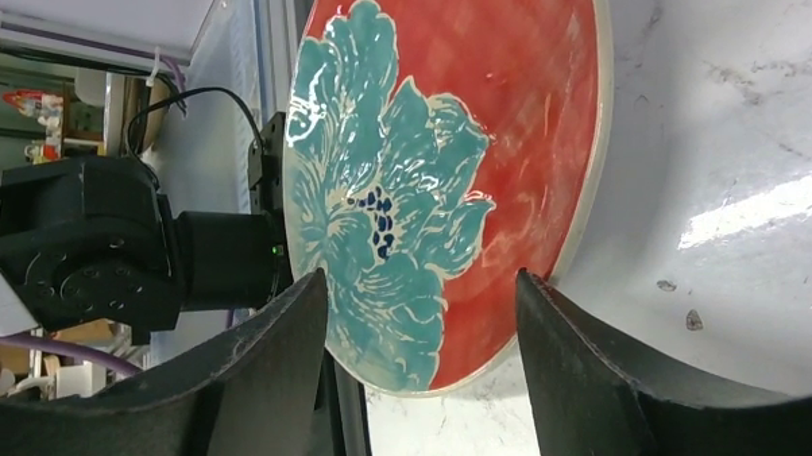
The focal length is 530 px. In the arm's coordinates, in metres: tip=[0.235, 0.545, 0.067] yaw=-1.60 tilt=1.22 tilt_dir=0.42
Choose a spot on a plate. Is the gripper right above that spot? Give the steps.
Plate: pixel (451, 105)
Where the gripper would land: (507, 284)
Gap right in the image ≈ -0.035 m
Gap up in the image ≈ 0.071 m
Image right, in the arm's axes = (cos(yaw), sin(yaw)) = (cos(-1.60), sin(-1.60)) = (-0.029, -1.000)
Image up, in the arm's axes = (-sin(yaw), cos(yaw)) = (1.000, -0.029)
Move = gap right × image right + gap up × image up = -0.035 × (-0.029, -1.000) + 0.071 × (1.000, -0.029) = (0.072, 0.033) m
Goal = tip + move = (0.235, 0.545) + (0.072, 0.033) = (0.307, 0.578) m
Length of the move = √(0.072² + 0.033²) = 0.079 m
Lined up (within 0.02 m)? 0.079 ≥ 0.02, so no
